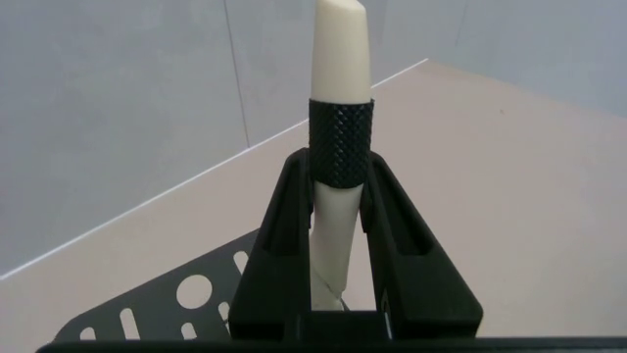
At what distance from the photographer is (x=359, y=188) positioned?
0.111 meters

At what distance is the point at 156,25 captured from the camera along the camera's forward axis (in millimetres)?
357

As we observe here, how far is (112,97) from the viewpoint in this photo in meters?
0.369

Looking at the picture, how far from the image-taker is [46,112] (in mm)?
337

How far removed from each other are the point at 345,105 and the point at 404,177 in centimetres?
43.4

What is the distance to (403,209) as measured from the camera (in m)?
0.095

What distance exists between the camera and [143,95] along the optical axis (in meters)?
0.391

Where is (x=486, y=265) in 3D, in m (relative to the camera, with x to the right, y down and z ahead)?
(0.226, 0.110, 0.425)

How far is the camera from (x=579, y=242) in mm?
461

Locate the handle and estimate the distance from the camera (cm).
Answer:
(341, 108), 10.0 cm

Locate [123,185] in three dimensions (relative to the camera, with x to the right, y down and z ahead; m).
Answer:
(-0.262, 0.006, 0.443)

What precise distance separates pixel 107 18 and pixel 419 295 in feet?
1.291

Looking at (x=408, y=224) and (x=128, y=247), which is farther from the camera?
(x=128, y=247)

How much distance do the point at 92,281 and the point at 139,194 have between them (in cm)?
12.9

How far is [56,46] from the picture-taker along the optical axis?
31.1 centimetres

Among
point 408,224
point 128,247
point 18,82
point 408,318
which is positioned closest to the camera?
point 408,318

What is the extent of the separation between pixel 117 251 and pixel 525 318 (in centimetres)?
51.4
